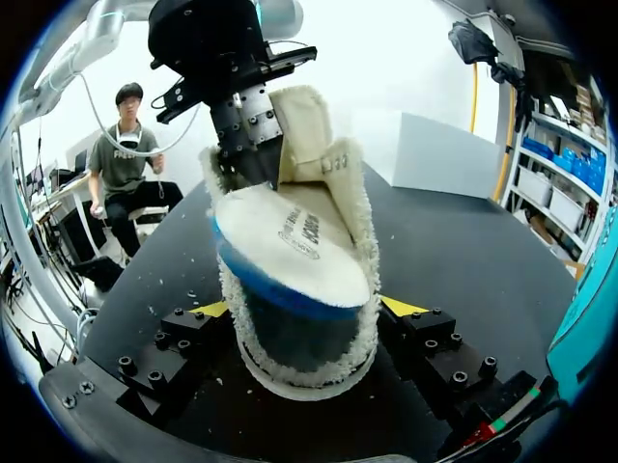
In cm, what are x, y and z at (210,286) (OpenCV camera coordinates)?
(-7.8, 4.5, 14.2)

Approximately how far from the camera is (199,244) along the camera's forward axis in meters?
0.187

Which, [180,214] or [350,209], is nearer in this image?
[350,209]

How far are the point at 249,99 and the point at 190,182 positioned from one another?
5.616 feet

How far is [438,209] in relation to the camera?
28.2 centimetres

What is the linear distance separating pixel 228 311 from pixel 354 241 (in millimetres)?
75

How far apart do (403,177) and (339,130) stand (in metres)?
1.236

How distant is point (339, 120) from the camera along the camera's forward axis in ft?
4.456

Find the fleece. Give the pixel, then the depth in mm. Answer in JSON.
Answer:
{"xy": [290, 371], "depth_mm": 66}

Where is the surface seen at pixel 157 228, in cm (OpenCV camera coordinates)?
(-19.7, -0.1, 21.1)

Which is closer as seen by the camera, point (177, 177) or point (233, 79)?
point (233, 79)

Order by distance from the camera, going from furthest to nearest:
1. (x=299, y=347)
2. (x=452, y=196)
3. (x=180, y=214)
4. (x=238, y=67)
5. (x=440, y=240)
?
1. (x=452, y=196)
2. (x=180, y=214)
3. (x=440, y=240)
4. (x=238, y=67)
5. (x=299, y=347)

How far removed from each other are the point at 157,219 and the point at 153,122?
3.085 ft

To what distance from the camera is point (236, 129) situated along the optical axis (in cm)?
12.2

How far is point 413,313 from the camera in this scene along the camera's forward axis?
0.078 metres

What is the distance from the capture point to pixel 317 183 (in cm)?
13.7

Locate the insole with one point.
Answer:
[290,236]

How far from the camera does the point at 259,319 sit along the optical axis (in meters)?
0.075

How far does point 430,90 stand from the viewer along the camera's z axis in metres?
1.199
